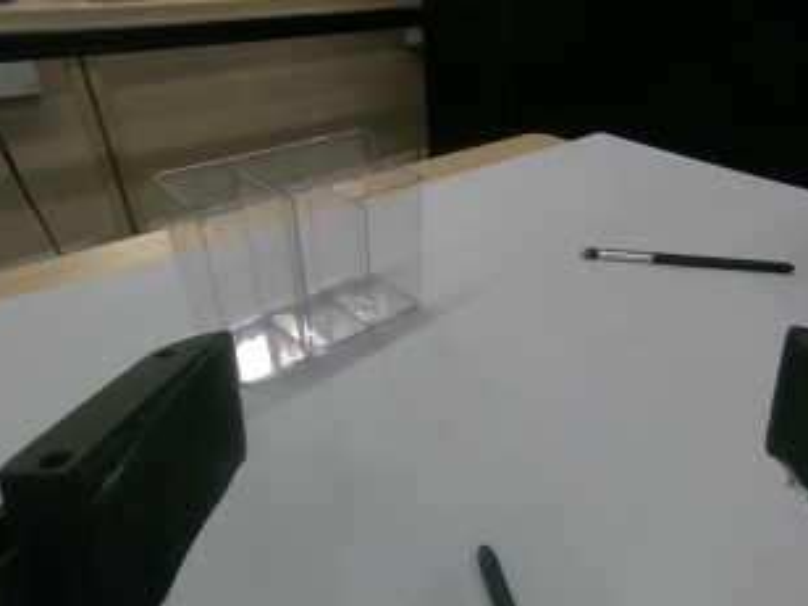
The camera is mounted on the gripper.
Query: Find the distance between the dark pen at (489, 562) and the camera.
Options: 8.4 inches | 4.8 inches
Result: 8.4 inches
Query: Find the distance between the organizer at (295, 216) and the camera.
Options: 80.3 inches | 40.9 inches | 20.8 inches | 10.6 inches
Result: 10.6 inches
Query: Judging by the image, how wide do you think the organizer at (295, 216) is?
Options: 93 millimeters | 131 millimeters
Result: 131 millimeters
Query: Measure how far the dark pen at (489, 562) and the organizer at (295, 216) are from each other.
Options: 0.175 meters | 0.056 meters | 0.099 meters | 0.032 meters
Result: 0.175 meters
